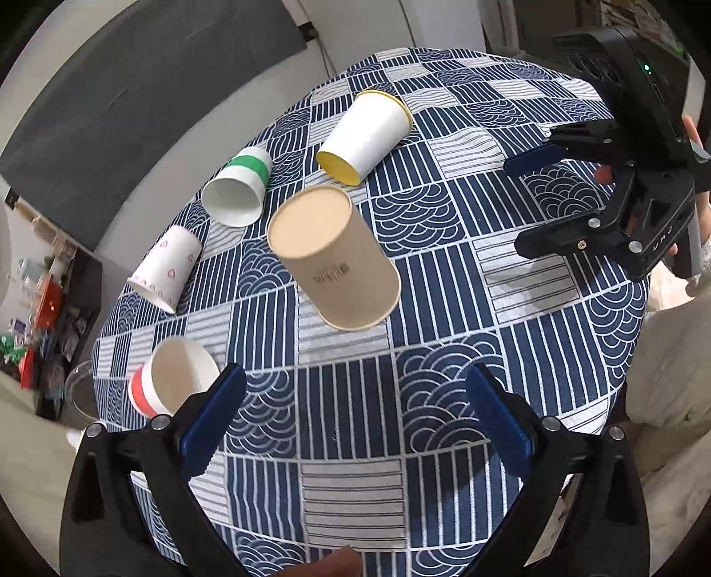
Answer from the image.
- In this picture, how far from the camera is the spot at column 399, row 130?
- 24.3 centimeters
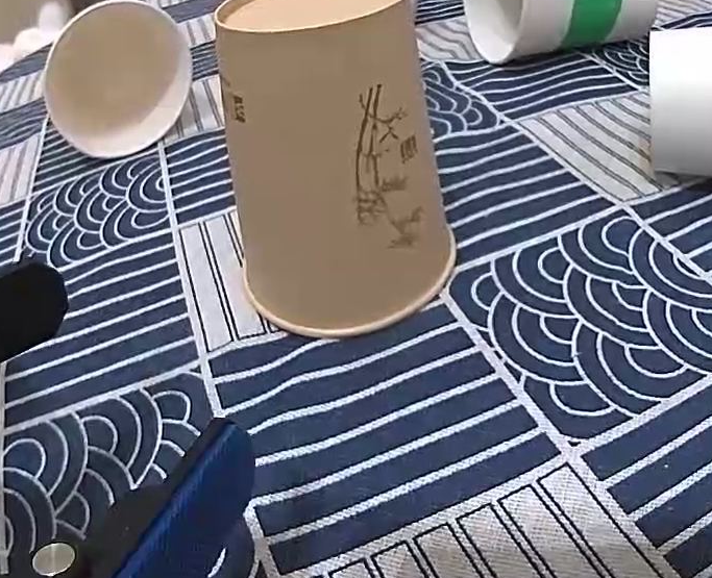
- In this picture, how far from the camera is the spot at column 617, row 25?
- 29.2 centimeters
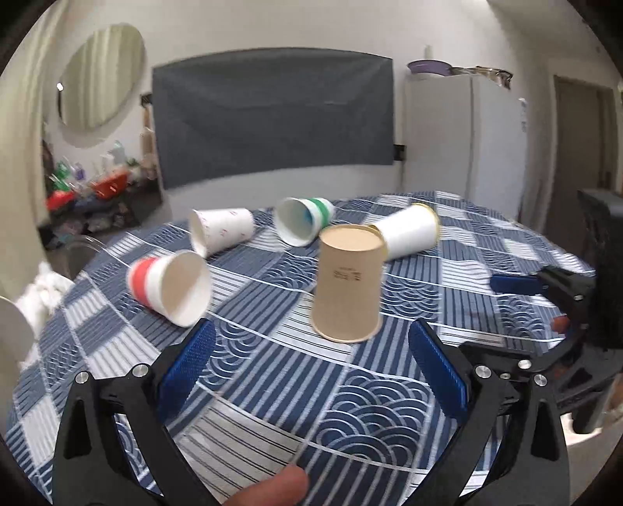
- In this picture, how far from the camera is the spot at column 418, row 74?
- 84.5 centimeters
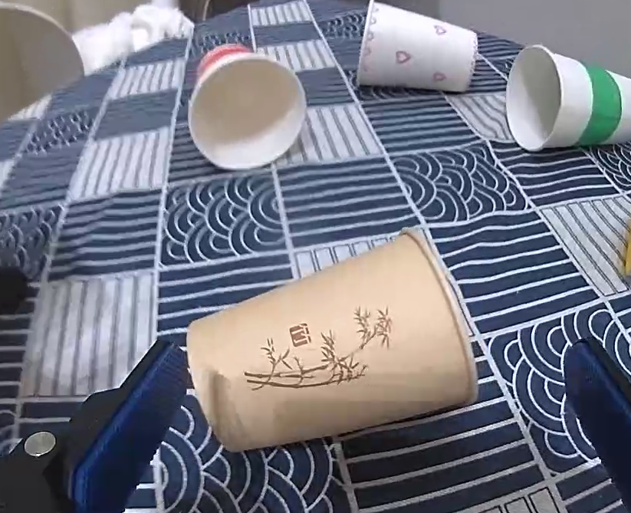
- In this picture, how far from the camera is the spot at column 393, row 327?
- 13.9 centimeters
